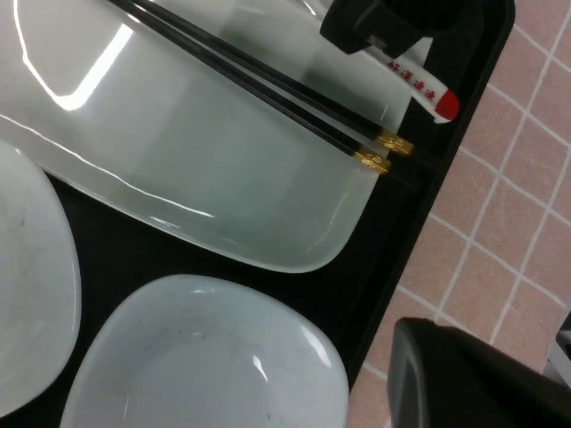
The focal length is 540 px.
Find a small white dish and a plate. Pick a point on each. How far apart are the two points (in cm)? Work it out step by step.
Small white dish: at (206, 358), depth ≈ 26.5 cm
Plate: at (47, 70), depth ≈ 26.5 cm
Gap across the image ≈ 16.2 cm
Depth gap = 26.5 − 26.5 = 0.0 cm
Total distance = √(gap across the image² + depth gap²) = √(16.2² + 0.0²) = 16.2 cm
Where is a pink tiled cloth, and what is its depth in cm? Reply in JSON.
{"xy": [499, 251], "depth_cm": 32.5}
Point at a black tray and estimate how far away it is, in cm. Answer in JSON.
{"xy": [129, 253], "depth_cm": 26.7}
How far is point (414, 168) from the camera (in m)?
0.305
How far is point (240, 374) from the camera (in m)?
0.268
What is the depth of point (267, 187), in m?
0.283
